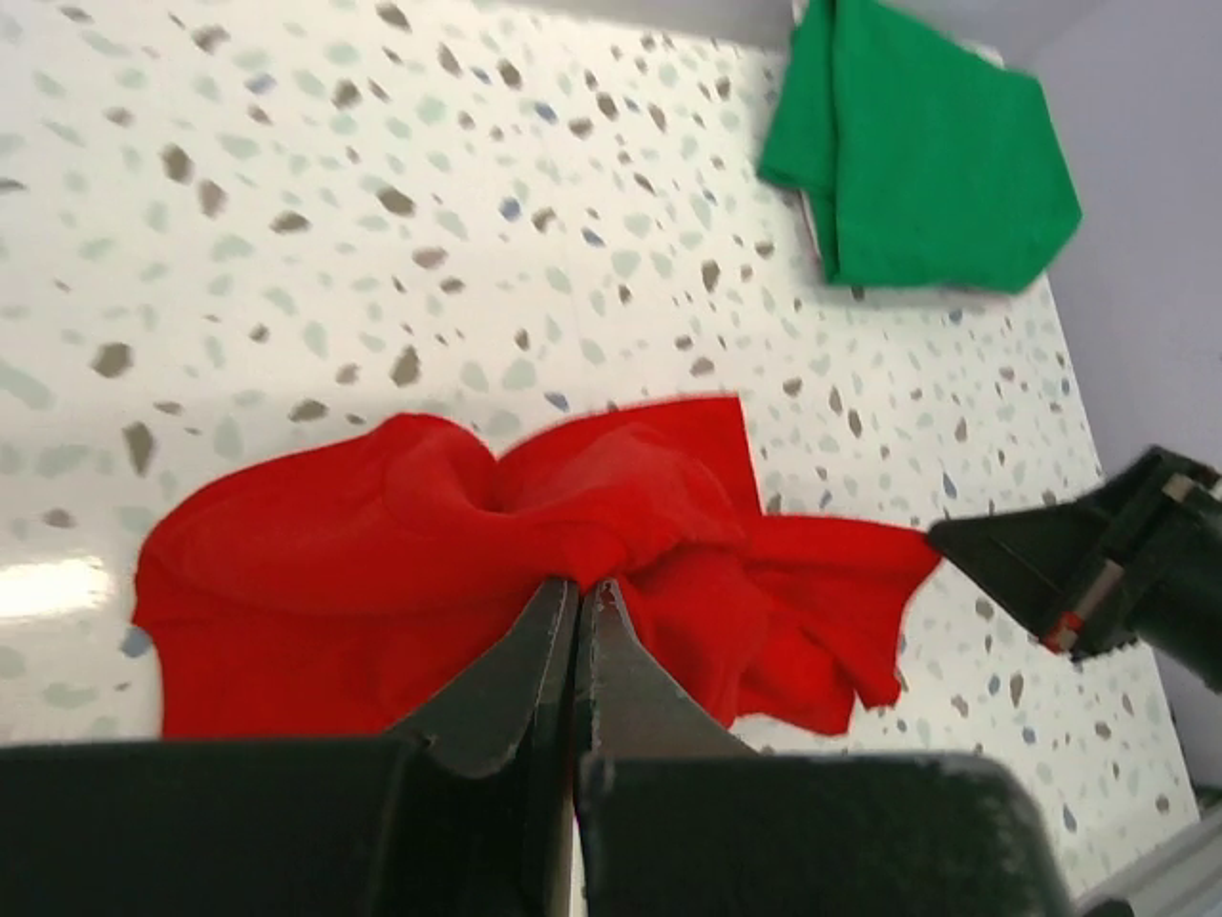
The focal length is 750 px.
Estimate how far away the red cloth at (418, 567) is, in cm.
37.1
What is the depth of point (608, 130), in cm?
51.5
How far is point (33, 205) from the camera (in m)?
0.355
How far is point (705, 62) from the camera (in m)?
0.569
